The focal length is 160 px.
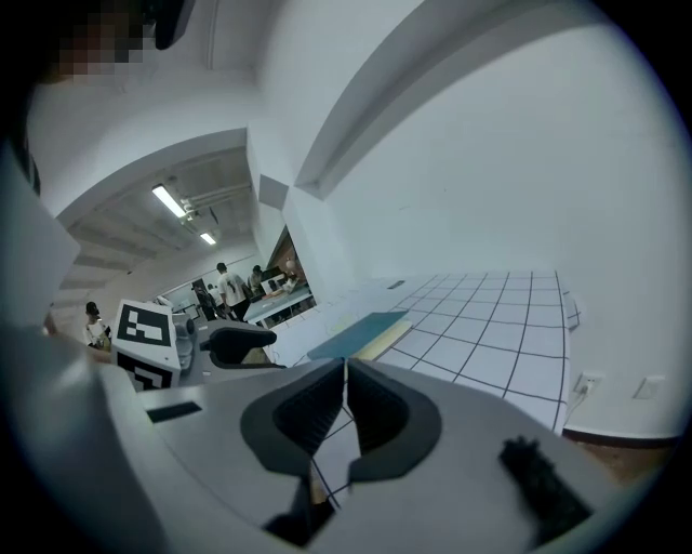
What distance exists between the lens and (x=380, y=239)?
0.75m

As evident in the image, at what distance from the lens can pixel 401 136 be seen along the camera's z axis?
0.46 metres

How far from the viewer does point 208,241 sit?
4238 millimetres

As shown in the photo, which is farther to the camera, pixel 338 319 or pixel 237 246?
pixel 237 246

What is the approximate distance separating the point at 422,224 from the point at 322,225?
2.164 feet

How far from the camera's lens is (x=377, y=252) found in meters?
0.80

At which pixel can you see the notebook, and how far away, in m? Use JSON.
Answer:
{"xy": [356, 333], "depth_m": 0.353}

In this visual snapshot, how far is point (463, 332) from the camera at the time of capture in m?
0.24

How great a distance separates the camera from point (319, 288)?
3.794 feet

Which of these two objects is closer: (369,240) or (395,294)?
(395,294)

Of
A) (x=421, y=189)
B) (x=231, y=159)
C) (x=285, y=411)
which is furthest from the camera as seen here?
(x=231, y=159)

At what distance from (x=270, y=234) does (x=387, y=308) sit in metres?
2.43

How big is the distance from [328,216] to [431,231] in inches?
27.81

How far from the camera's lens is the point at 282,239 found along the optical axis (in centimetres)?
209.3

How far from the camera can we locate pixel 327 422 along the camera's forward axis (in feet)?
0.25

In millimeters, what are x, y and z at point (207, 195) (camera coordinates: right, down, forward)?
(-2529, -1465, 2221)

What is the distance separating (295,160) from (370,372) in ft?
3.45

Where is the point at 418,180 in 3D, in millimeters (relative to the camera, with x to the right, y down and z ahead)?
(243, -330, 486)
